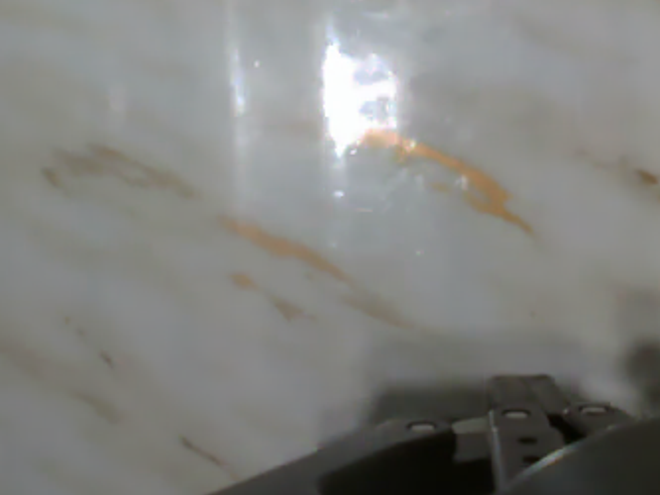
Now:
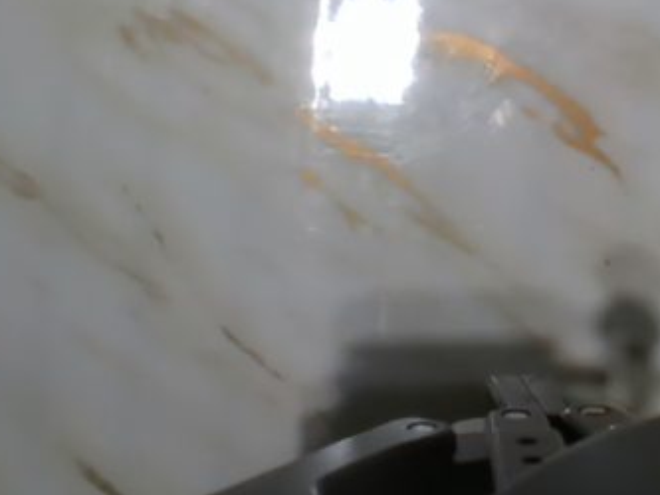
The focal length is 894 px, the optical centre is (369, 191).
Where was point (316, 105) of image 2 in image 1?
[241, 211]
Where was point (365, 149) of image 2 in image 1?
[291, 245]
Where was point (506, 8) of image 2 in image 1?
[401, 94]
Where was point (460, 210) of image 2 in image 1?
[389, 288]
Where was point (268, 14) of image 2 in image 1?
[181, 133]
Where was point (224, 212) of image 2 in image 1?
[166, 326]
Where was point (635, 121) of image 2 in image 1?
[537, 180]
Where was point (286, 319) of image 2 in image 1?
[240, 419]
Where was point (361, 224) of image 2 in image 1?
[298, 316]
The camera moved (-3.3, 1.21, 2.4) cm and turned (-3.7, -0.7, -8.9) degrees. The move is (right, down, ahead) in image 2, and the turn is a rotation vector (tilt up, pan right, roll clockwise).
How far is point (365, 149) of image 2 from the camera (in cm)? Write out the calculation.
Same point in image 1: (291, 245)
Lens distortion: small
Corrected for the turn = (291, 245) rotated by (3.7, 0.7, 8.9) degrees = (299, 176)
Parallax in x = 299 - 365 = -66 px
Pixels from centre = 299 - 369 = -70 px
Depth = (focal length * move right - pixels from centre * move ahead) / parallax = (894 * (-3.3) - (-70) * 2.4) / (-66) = (-2950.2 - (-168)) / (-66) = -2782.2 / (-66) = 42.2 cm
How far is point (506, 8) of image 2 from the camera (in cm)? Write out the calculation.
Same point in image 1: (401, 94)
Lens distortion: small
Corrected for the turn = (401, 94) rotated by (3.7, 0.7, 8.9) degrees = (432, 42)
Parallax in x = 432 - 506 = -74 px
Pixels from centre = 432 - 369 = 63 px
Depth = (focal length * move right - pixels from centre * move ahead) / parallax = (894 * (-3.3) - 63 * 2.4) / (-74) = (-2950.2 - 151.2) / (-74) = -3101.4 / (-74) = 41.9 cm
